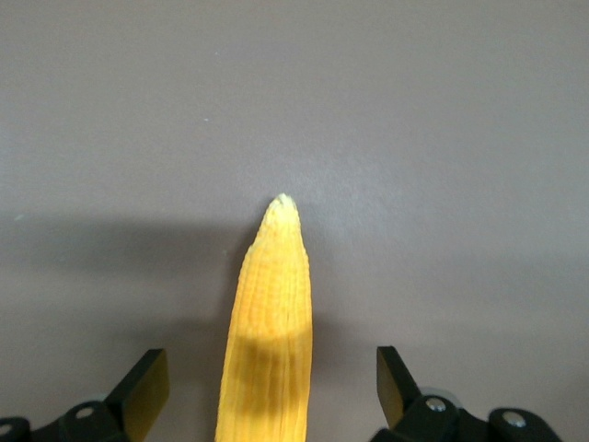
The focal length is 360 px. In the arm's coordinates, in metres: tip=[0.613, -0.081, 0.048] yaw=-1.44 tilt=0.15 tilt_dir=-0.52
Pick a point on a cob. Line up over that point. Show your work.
Cob: pixel (271, 313)
Where the gripper would land: (272, 345)
Gap right in the image ≈ 0.000 m
Gap up in the image ≈ 0.015 m
Image right, in the arm's axes = (cos(yaw), sin(yaw)) = (cos(-1.44), sin(-1.44)) = (0.130, -0.991)
Image up, in the arm's axes = (-sin(yaw), cos(yaw)) = (0.991, 0.130)
Move = gap right × image right + gap up × image up = 0.000 × (0.130, -0.991) + 0.015 × (0.991, 0.130) = (0.015, 0.002) m
Goal = tip + move = (0.613, -0.081) + (0.015, 0.002) = (0.628, -0.079) m
Distance to move = √(0.015² + 0.002²) = 0.015 m
Lined up already (within 0.02 m)? 0.015 < 0.02, so yes
